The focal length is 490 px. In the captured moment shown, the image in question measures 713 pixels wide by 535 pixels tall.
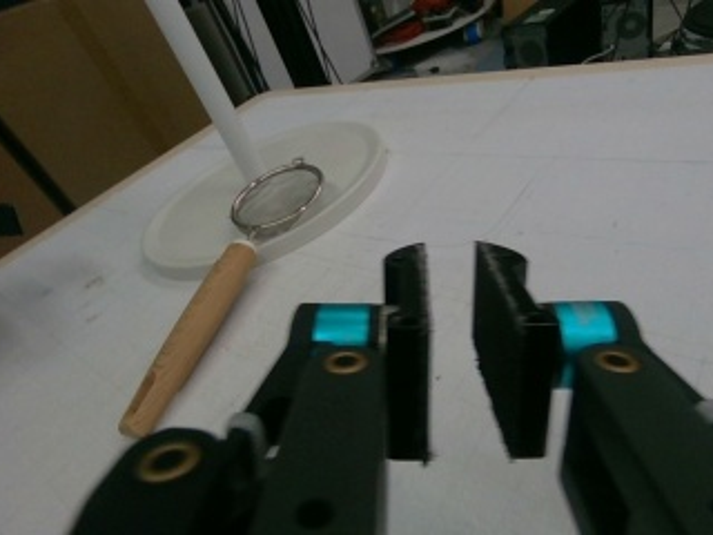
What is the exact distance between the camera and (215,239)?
353mm

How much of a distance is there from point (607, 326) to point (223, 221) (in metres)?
0.332

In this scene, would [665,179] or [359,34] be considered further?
[359,34]

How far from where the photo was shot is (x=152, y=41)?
1.867 m

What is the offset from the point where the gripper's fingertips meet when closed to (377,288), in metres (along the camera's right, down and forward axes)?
(-0.007, 0.005, 0.147)

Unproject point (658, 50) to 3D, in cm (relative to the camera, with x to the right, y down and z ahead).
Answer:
(96.6, -69.7, 145.6)

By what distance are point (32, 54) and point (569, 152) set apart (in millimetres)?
1944

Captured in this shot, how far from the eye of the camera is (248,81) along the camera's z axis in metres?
1.403

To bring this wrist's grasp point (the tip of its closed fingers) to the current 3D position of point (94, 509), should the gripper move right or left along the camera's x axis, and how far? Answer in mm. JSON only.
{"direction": "left", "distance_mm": 45}

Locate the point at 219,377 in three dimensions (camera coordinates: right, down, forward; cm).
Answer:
(-6.8, 5.6, 25.2)

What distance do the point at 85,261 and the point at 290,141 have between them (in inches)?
8.13

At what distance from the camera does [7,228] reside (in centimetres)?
37.6

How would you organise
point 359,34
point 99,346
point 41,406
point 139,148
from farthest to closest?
point 359,34
point 139,148
point 99,346
point 41,406

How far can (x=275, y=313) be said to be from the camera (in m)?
0.276

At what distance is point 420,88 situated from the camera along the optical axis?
1.563 ft

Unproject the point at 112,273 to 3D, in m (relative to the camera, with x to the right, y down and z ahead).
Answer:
(-0.192, 0.004, 0.403)

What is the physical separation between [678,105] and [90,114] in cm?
197.3

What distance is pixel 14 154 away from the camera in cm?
172.7

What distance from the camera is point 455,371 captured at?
0.196m

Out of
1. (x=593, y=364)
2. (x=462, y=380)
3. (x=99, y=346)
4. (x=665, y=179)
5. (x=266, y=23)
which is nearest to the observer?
(x=593, y=364)

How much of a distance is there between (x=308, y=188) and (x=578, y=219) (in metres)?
0.191

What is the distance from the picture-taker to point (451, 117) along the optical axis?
395mm

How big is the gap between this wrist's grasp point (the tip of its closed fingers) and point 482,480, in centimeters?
8.2

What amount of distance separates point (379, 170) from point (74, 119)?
181.3 cm

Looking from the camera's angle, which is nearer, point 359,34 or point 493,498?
point 493,498

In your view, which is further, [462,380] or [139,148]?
[139,148]

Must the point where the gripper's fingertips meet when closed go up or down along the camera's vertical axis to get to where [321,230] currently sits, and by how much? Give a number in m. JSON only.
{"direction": "up", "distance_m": 0.031}
